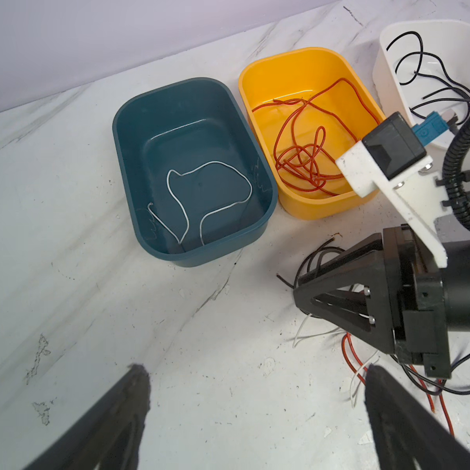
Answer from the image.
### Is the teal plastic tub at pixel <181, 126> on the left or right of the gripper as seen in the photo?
left

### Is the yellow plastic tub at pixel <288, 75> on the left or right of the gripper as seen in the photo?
right

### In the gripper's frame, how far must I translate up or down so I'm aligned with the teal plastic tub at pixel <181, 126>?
up: 1.5 in

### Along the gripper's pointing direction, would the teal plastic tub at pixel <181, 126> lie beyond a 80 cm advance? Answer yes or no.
no

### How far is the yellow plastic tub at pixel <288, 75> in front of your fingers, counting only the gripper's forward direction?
~16.4 in

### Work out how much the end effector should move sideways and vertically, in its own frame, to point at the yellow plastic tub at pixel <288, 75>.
right: 2.0 in, up: 4.2 in

